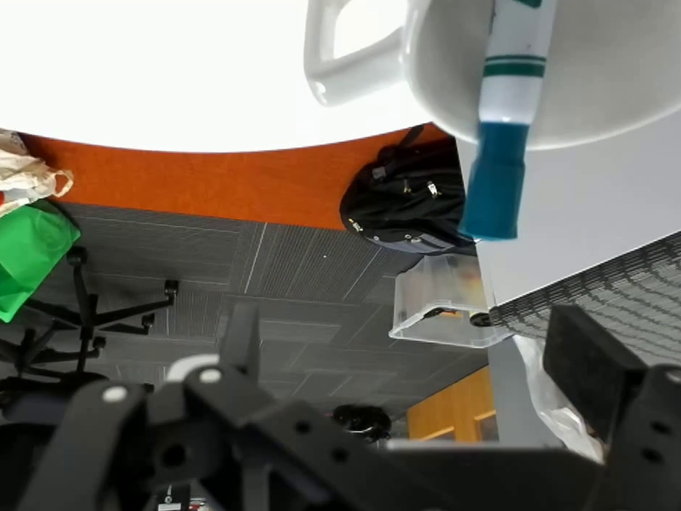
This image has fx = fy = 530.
**Question:** Find the distance between the teal cap and the camera.
**Answer:** around 155 mm

**Question:** Compared to 30 mm, is the teal cap wider? Yes or no?
**Answer:** no

**Question:** How long does the teal cap measure from end to end?
**Answer:** around 34 mm

